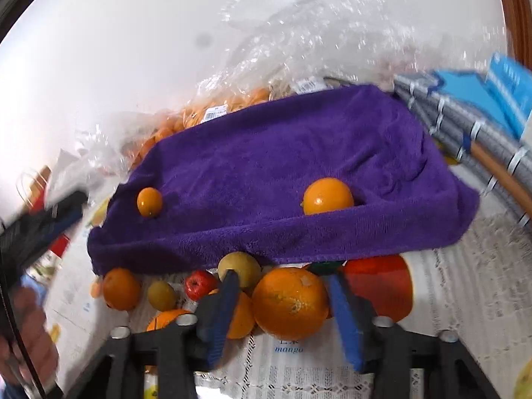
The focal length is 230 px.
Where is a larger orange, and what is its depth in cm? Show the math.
Location: (327, 196)
Opposite edges: (303, 199), (350, 191)
Apparent span = sqrt((350 - 303)^2 + (199 - 191)^2) = 48 px
Real span ≈ 3.2 cm
Distance = focal length * real span / apparent span = 230 * 3.2 / 48 = 15.3 cm
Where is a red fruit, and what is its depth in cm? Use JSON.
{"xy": [200, 284], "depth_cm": 14.2}
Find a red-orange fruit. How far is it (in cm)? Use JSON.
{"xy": [381, 286], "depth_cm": 12.6}
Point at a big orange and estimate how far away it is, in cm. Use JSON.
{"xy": [290, 302], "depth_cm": 10.8}
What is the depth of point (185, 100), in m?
0.406
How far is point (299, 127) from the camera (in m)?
0.263
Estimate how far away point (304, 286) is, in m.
0.113
